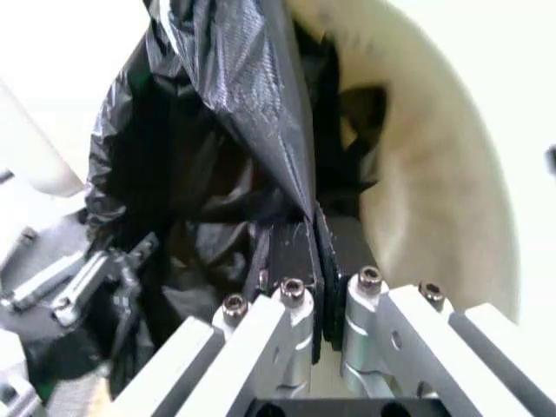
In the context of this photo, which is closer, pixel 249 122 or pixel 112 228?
pixel 249 122

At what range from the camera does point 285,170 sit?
0.121m

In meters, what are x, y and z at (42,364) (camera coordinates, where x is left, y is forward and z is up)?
(0.118, 0.143, -0.059)

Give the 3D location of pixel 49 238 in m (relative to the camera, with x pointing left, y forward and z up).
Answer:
(0.907, 1.132, -0.084)

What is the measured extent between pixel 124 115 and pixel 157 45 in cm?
4.2

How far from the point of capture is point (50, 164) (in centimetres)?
95.8

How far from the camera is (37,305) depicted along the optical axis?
0.536ft

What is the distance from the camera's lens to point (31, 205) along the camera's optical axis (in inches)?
53.15

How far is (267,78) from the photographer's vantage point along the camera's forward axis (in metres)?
0.122

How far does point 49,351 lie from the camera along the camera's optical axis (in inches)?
5.67

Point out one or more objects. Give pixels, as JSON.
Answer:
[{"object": "garbage bag", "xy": [218, 130]}, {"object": "trash bin", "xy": [433, 174]}]

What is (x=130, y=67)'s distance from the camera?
0.186 meters

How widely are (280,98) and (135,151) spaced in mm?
130

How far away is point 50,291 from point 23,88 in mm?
614

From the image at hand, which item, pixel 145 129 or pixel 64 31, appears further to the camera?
pixel 64 31

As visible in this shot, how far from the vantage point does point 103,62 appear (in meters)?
0.547

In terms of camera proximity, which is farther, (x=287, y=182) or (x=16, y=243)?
(x=16, y=243)

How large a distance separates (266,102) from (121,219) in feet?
0.453
